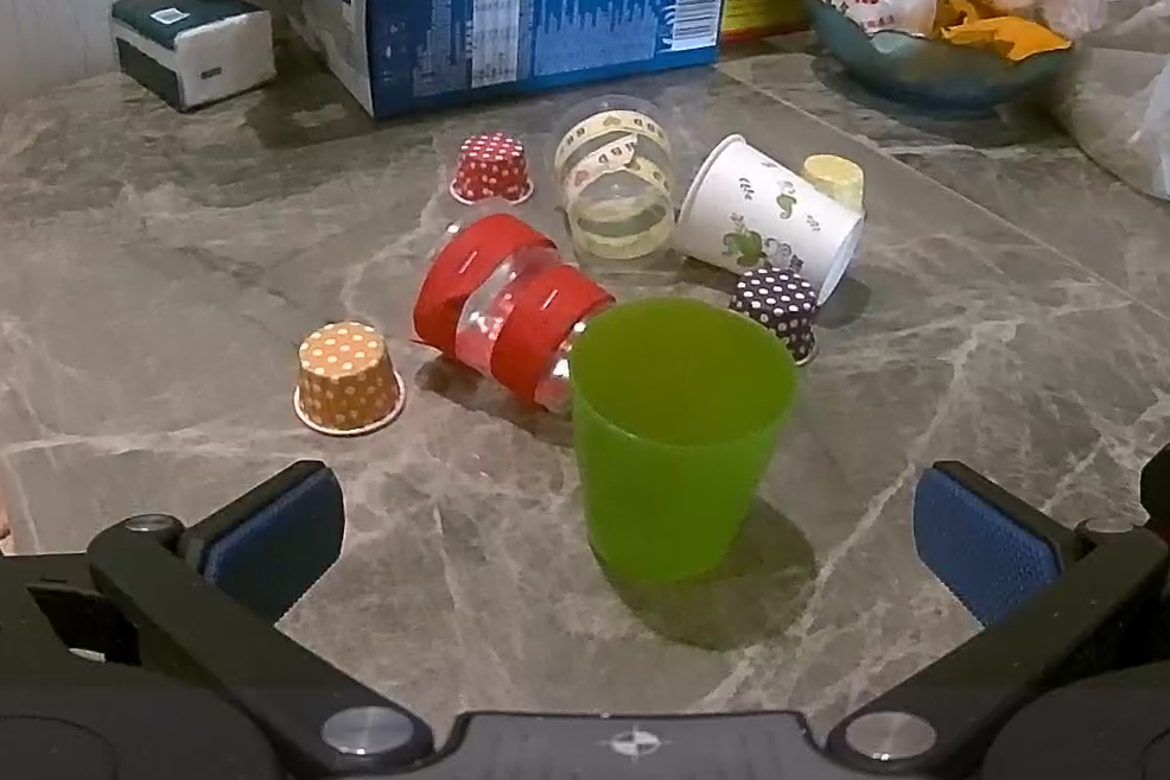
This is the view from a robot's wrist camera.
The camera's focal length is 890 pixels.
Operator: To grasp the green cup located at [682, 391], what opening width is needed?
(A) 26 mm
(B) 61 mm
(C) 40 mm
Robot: B
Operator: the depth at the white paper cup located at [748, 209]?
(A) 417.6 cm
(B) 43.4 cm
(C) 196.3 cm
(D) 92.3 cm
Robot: B
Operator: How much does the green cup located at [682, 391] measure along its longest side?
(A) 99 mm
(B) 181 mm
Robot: A
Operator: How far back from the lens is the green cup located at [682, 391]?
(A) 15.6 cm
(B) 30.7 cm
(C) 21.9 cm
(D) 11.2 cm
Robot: B
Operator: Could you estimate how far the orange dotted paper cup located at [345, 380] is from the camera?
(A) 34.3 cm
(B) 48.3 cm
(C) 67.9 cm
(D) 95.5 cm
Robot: A
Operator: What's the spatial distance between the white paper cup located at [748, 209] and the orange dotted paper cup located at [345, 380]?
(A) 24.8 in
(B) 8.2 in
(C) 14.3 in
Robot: B
